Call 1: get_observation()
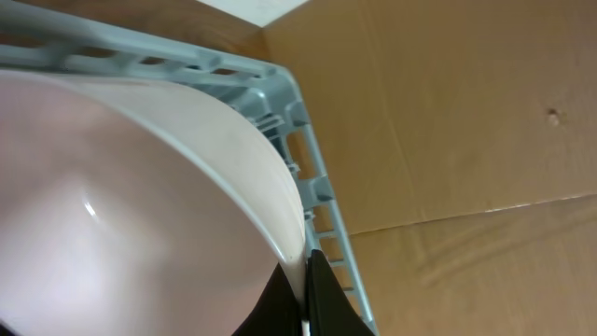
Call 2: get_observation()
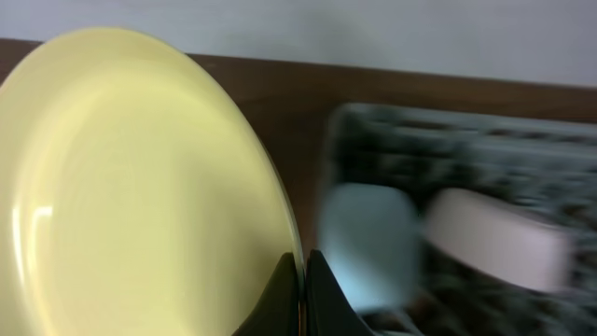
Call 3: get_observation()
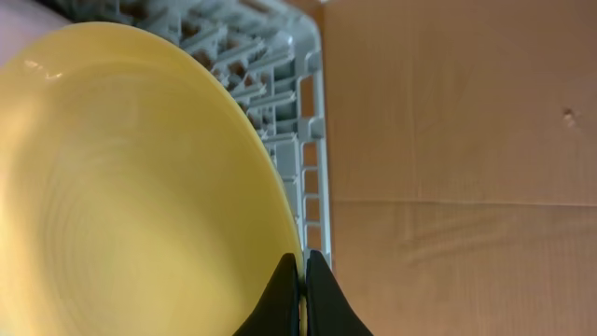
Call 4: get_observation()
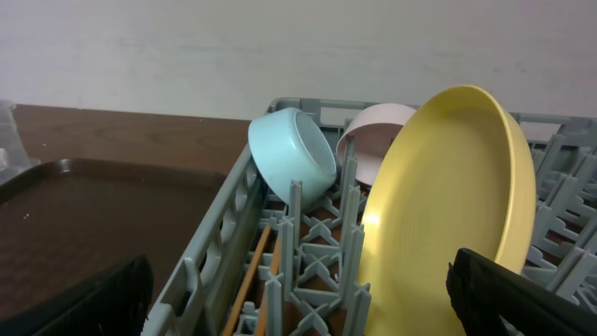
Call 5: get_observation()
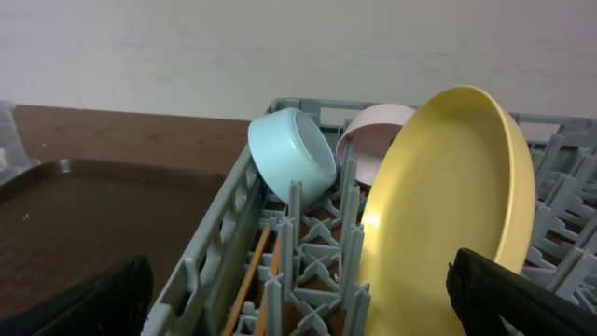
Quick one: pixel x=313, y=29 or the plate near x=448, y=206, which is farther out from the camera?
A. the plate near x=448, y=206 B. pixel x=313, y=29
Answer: B. pixel x=313, y=29
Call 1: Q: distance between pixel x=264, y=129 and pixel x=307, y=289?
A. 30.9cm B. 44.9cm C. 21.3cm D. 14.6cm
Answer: A. 30.9cm
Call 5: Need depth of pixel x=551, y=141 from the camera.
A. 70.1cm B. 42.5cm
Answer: B. 42.5cm
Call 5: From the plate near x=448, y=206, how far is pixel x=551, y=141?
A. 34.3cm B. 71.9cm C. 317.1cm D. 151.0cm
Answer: A. 34.3cm
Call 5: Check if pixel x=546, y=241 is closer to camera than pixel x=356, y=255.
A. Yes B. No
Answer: B. No
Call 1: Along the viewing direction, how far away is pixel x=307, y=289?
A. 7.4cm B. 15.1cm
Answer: A. 7.4cm
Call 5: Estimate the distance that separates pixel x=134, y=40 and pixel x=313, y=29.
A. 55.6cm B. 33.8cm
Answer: B. 33.8cm
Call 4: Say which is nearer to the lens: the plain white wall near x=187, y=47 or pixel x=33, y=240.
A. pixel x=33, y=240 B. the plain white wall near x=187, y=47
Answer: A. pixel x=33, y=240
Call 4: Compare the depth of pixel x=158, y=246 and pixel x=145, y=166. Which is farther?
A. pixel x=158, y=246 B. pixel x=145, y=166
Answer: B. pixel x=145, y=166
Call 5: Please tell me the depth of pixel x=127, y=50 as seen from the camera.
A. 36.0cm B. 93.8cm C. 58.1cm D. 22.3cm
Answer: C. 58.1cm
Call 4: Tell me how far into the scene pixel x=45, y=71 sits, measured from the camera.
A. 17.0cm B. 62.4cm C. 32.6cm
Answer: B. 62.4cm
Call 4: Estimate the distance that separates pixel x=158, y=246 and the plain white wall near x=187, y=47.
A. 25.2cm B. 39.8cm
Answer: B. 39.8cm
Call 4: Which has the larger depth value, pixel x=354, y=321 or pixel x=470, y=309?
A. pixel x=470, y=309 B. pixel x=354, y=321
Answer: B. pixel x=354, y=321
